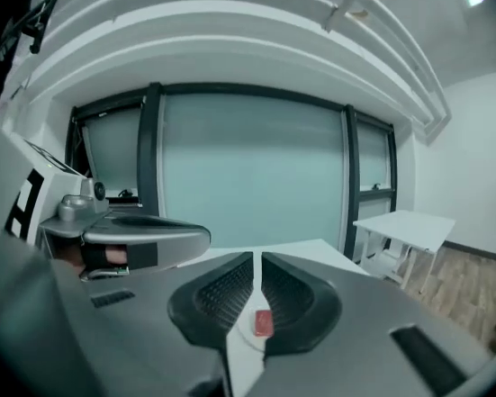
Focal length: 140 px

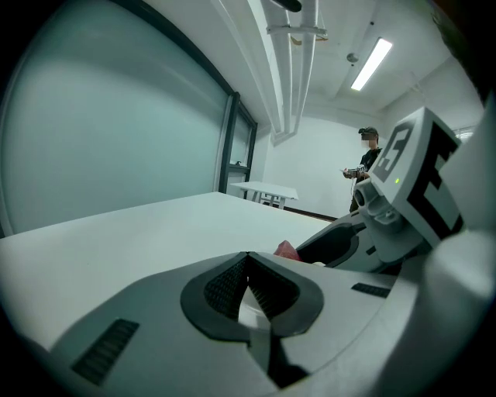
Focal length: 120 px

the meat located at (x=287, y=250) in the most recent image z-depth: 13 cm
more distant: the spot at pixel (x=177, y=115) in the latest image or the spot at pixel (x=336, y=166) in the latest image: the spot at pixel (x=336, y=166) in the latest image
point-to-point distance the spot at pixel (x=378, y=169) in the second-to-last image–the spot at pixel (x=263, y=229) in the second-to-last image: 155 cm
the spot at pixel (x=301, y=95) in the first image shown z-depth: 87 cm
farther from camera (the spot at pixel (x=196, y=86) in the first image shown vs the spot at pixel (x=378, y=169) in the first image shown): the spot at pixel (x=378, y=169) in the first image shown
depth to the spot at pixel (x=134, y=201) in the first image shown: 81 cm
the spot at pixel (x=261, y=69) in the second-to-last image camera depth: 63 cm
